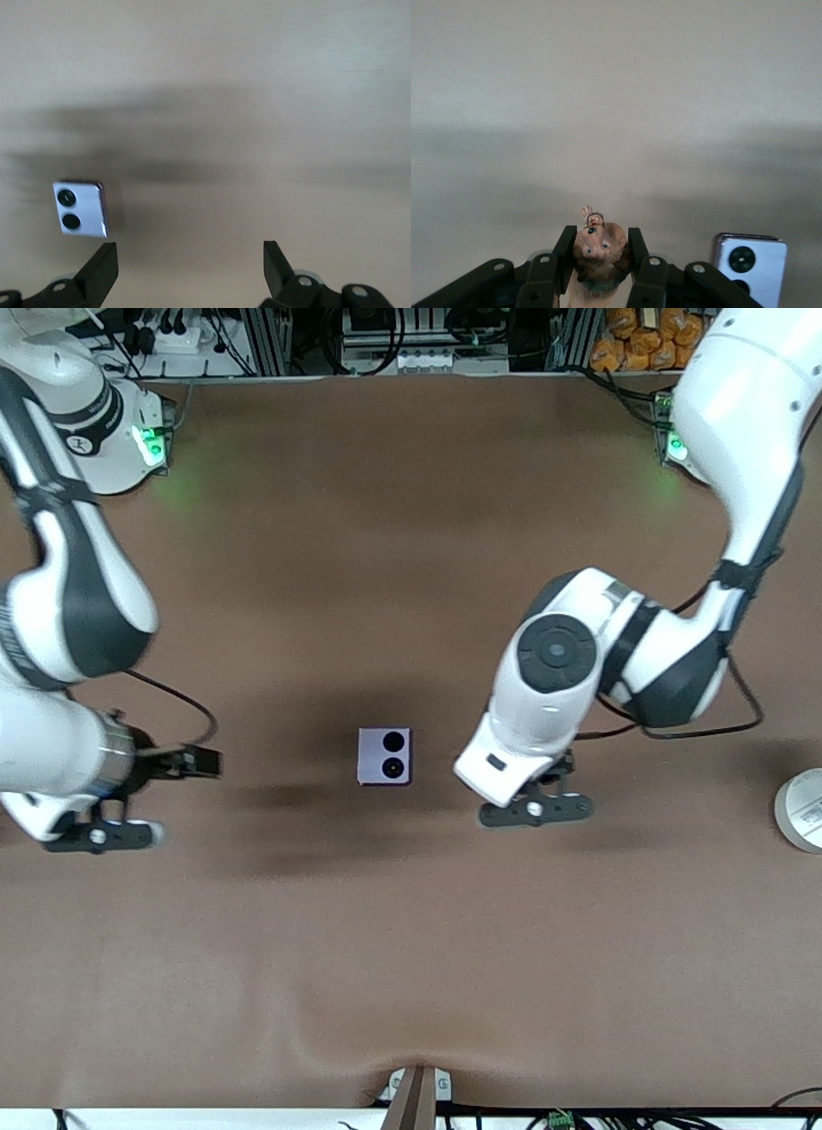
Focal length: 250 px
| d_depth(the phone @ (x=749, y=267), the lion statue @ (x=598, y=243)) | 14.9 centimeters. |
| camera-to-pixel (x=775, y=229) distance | 28.6 centimeters. |
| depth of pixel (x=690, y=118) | 27.2 centimeters. |
